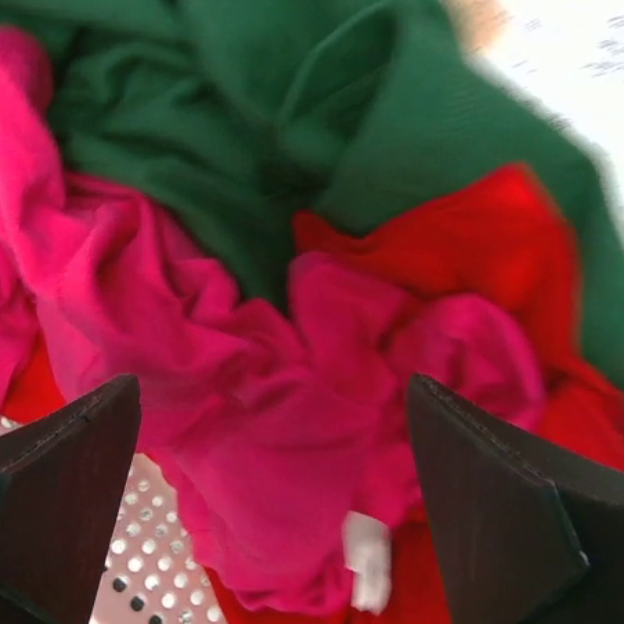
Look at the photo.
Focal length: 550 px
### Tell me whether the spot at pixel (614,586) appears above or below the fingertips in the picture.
The spot at pixel (614,586) appears below the fingertips in the picture.

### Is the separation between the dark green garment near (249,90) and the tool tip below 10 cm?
yes

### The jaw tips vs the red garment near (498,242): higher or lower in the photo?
The jaw tips are lower in the photo.

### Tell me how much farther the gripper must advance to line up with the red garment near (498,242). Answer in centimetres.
Around 3.6 cm forward.

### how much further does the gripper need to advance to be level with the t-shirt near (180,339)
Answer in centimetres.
Close to 1.6 cm.

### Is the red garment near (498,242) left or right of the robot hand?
Right for the red garment near (498,242).

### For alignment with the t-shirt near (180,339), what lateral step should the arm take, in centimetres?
My estimate is 2.7 cm to the left.

